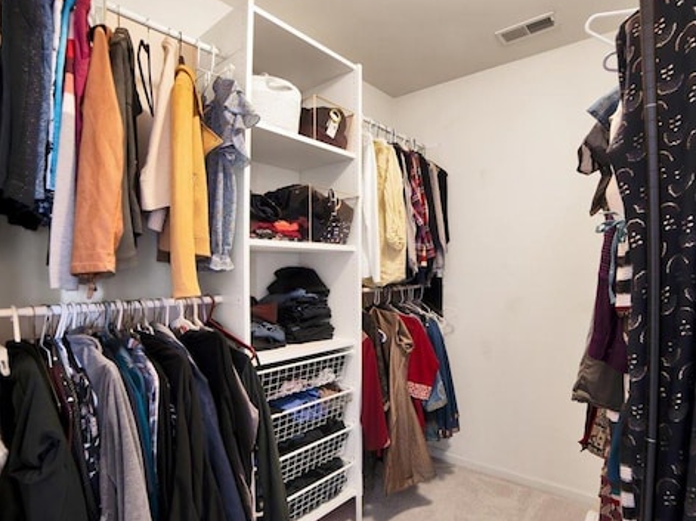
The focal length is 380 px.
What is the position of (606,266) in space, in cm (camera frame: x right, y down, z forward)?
(65, 2, 91)

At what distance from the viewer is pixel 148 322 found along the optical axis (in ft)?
4.51

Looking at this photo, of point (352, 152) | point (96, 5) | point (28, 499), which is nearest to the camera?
point (28, 499)

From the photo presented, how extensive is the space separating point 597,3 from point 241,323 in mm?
2074

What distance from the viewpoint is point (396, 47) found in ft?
7.01

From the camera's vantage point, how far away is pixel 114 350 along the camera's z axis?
1.15 metres

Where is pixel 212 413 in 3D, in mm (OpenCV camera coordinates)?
(-398, 459, 1163)

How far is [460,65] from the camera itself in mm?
2279

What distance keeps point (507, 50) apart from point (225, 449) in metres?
2.34

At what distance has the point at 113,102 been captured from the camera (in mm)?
1092

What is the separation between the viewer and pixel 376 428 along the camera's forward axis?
5.86 feet

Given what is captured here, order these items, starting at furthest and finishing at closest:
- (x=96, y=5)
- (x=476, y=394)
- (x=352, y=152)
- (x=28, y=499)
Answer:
1. (x=476, y=394)
2. (x=352, y=152)
3. (x=96, y=5)
4. (x=28, y=499)

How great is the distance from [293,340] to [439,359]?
35.7 inches

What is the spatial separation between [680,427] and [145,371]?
120 centimetres

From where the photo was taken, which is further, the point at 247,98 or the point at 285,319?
the point at 285,319

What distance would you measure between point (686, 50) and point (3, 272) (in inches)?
70.5

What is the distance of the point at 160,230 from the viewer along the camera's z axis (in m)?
1.24

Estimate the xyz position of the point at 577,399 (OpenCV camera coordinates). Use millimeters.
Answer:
(571, 346, 902)

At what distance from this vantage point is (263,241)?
1480 millimetres

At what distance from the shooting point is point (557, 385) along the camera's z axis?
2.00 metres

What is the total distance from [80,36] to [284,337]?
1.17 metres

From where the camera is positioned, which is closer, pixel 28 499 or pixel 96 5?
pixel 28 499
